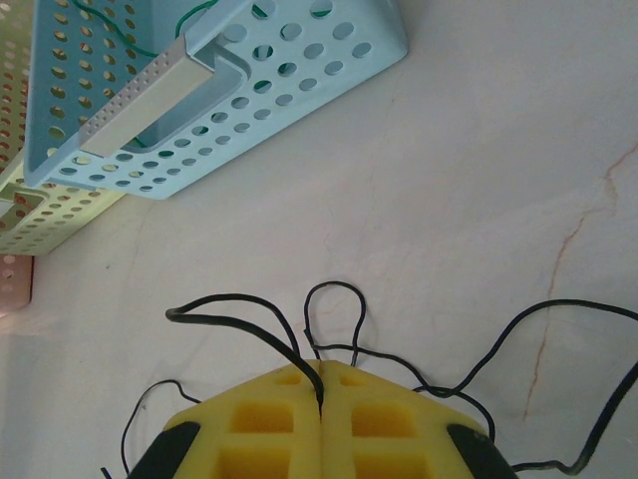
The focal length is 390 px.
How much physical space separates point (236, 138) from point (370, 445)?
7.25 inches

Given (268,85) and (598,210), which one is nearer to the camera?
(598,210)

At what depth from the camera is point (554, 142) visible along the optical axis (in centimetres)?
13.9

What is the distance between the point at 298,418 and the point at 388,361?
4.10 inches

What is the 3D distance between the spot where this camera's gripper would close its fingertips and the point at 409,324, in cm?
7.6

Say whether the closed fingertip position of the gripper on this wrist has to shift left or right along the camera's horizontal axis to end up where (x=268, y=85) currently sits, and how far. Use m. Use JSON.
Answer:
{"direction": "left", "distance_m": 0.023}

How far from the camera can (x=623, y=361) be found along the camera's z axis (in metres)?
0.118

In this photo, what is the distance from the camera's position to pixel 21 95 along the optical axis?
1.410ft

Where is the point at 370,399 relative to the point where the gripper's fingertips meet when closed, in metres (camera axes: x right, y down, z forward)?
(0.009, -0.004, -0.022)

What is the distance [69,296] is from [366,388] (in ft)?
1.176

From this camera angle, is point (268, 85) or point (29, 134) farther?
point (29, 134)

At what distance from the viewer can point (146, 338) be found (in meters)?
0.268

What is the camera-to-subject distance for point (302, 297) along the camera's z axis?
0.194 m

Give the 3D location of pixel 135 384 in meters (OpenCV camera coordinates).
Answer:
(-0.125, 0.100, 0.267)

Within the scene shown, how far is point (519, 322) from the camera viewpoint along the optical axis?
0.137 meters

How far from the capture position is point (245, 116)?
0.639 ft

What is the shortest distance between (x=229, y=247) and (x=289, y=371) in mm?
156

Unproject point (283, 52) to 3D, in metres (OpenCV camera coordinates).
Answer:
(-0.013, -0.075, 0.157)

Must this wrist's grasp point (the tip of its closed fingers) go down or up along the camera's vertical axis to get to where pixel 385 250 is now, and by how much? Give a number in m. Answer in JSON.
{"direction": "up", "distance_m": 0.029}

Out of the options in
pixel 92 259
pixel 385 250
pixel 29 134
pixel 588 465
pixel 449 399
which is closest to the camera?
pixel 588 465

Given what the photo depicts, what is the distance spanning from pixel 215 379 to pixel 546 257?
0.583 ft

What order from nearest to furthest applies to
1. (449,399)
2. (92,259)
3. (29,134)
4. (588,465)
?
(588,465), (449,399), (29,134), (92,259)

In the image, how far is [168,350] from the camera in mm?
251

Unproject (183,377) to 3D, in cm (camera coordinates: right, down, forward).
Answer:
(-8.1, 8.4, 23.8)

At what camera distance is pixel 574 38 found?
14.0cm

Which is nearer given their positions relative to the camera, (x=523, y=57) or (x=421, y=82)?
(x=523, y=57)

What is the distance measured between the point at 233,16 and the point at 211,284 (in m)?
0.152
